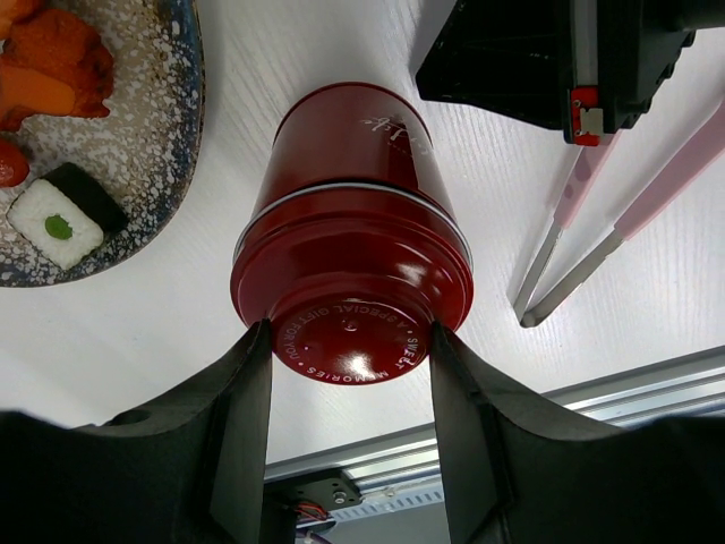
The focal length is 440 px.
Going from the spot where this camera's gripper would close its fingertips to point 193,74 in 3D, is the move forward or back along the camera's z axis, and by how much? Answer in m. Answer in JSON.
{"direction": "forward", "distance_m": 0.040}

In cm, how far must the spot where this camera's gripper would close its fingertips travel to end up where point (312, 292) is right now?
2.8

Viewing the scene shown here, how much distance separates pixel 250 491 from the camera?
0.107m

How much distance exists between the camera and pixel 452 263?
13.4 centimetres

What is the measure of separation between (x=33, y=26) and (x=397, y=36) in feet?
0.475

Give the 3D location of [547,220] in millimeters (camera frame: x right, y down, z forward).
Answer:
(109, -33, 262)

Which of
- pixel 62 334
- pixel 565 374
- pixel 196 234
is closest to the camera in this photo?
pixel 196 234

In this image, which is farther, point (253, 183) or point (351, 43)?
point (253, 183)

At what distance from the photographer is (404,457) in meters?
0.434

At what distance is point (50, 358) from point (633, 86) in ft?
1.301

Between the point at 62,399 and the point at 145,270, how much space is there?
0.178 m

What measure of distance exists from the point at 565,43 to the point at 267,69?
0.135 meters

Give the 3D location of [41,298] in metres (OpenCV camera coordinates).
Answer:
(-0.217, 0.015, 0.294)

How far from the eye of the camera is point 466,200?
25.3 centimetres

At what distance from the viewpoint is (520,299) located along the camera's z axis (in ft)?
0.976

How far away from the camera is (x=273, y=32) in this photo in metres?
0.196

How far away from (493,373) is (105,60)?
0.635 feet

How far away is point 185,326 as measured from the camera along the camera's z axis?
1.029 feet

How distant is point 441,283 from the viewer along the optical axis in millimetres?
135

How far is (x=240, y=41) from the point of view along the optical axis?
0.198 metres

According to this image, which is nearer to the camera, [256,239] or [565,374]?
[256,239]

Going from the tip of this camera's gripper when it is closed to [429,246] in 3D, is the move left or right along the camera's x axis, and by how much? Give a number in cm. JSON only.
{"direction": "right", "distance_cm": 2.1}

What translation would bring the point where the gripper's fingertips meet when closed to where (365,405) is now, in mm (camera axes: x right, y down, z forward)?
(3, 91, 229)

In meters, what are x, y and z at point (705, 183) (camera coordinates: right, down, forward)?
(0.194, -0.053, 0.248)

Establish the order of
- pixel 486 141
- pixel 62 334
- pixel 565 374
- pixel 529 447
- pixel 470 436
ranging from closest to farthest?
1. pixel 529 447
2. pixel 470 436
3. pixel 486 141
4. pixel 62 334
5. pixel 565 374

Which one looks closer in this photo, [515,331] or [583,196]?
[583,196]

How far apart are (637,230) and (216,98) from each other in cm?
23.7
